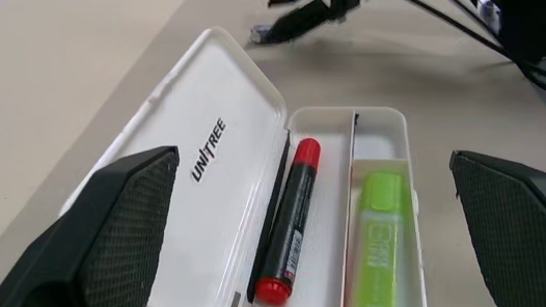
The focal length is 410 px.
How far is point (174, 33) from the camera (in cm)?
50.3
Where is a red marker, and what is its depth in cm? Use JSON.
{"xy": [273, 285], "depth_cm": 19.6}
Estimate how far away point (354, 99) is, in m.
0.341
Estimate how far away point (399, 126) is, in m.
0.301
